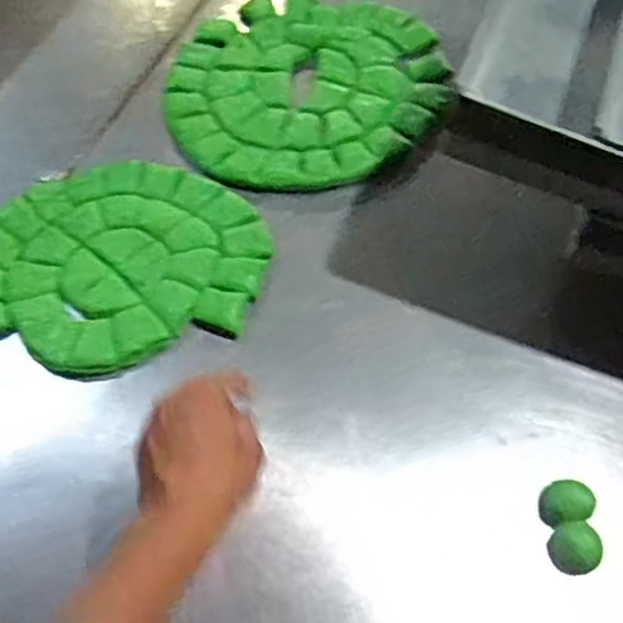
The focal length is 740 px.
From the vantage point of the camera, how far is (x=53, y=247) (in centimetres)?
67.7

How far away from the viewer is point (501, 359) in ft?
2.109

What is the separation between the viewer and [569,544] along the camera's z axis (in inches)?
21.50

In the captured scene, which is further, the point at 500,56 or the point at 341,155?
the point at 341,155

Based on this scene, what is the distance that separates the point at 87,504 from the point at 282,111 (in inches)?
17.23

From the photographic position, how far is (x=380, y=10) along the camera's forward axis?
0.876 metres

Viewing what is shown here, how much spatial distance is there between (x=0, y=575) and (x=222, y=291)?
0.280 metres

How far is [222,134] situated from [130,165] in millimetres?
98

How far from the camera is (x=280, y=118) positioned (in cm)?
76.2

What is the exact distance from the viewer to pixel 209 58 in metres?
0.848

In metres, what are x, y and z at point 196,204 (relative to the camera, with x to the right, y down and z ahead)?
(-0.108, -0.101, 0.696)

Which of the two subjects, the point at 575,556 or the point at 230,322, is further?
the point at 230,322

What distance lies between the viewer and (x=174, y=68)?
84.4 centimetres

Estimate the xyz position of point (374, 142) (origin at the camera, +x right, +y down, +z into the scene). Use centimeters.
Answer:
(6.4, -17.1, 74.9)

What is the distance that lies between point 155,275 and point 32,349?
12.2cm

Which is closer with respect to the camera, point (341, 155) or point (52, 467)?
point (52, 467)

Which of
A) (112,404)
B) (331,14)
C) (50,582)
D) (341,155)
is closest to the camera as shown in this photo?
(50,582)

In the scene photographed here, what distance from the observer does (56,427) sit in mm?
590

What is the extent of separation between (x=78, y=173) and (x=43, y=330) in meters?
0.189

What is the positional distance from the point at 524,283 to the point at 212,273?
0.885 feet

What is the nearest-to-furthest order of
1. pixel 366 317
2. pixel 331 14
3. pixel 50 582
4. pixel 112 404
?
1. pixel 50 582
2. pixel 112 404
3. pixel 366 317
4. pixel 331 14

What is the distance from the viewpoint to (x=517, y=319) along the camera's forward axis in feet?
2.098

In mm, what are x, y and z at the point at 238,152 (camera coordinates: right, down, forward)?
(-73, -159, 738)
